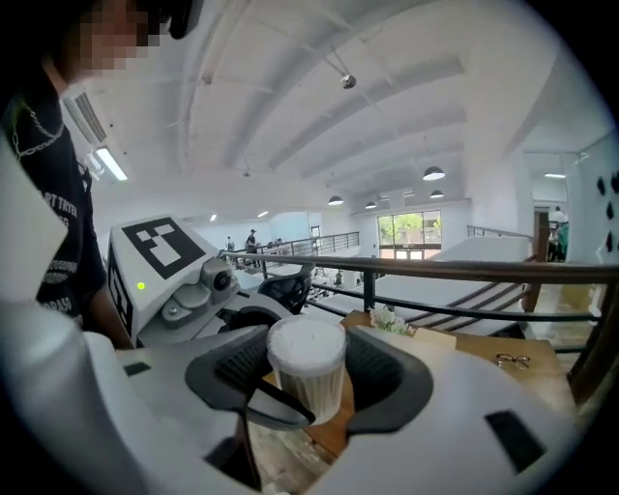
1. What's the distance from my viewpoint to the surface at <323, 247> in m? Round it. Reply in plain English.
Depth: 5.7 metres.
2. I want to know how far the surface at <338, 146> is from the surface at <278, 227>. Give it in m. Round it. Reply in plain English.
3.4 metres or so.
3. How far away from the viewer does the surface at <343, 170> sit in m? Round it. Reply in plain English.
Somewhere near 4.8 metres.
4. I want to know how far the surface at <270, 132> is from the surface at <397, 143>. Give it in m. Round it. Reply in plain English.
The distance is about 3.4 metres.
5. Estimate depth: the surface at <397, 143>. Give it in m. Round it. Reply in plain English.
I'd say 3.1 metres.
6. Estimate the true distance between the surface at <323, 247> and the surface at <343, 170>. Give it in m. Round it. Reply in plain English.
approx 3.0 metres
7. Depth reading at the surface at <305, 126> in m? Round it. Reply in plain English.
Approximately 2.8 metres.
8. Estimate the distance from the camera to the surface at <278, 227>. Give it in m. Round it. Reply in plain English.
Maybe 5.5 metres.
